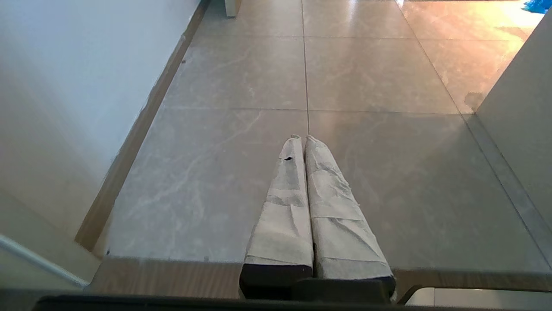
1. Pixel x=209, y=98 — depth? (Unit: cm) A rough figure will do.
118 centimeters
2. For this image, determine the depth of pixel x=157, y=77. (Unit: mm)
1150 millimeters
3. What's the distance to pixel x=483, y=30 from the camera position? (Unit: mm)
1583 millimeters
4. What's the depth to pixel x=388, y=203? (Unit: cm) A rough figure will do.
85 centimeters
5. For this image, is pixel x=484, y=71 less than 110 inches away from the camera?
yes
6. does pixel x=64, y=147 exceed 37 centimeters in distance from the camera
yes
